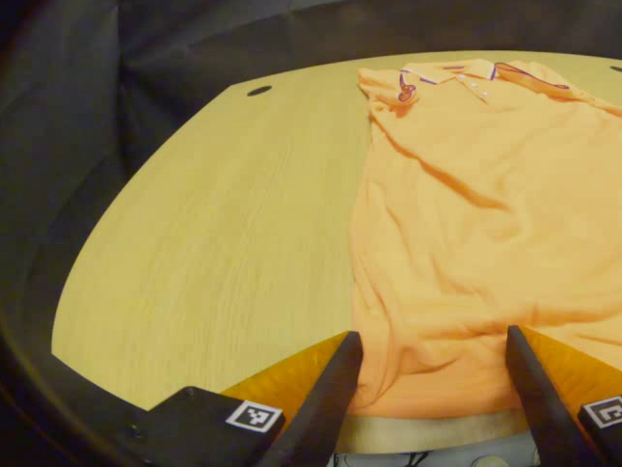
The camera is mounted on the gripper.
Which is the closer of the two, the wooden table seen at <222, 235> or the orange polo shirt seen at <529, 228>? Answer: the orange polo shirt
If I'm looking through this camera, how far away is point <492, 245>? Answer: approximately 0.175m
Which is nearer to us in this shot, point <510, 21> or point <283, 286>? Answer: point <283, 286>
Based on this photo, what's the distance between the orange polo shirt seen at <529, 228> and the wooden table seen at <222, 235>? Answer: approximately 0.253m
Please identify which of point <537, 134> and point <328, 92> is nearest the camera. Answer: point <537, 134>
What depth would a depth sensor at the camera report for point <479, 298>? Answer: approximately 0.151m
